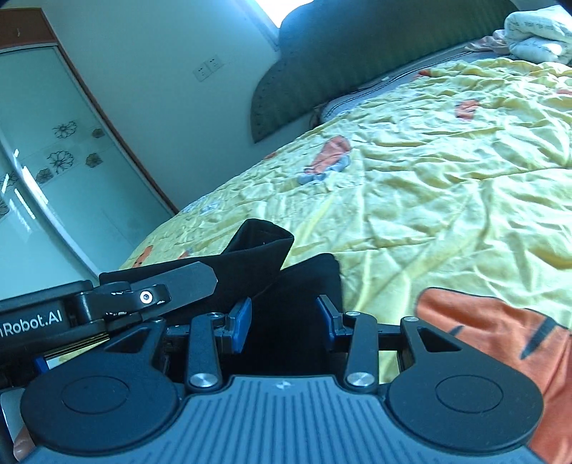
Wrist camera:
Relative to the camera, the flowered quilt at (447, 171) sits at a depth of 21.8 centimeters.
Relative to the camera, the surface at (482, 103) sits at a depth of 27.2 centimeters.
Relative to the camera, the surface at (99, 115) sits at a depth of 130.3 centimeters.
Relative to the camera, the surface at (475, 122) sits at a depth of 25.0 centimeters.
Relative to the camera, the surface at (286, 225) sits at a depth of 32.8 centimeters.
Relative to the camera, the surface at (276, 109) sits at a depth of 128.6 centimeters.
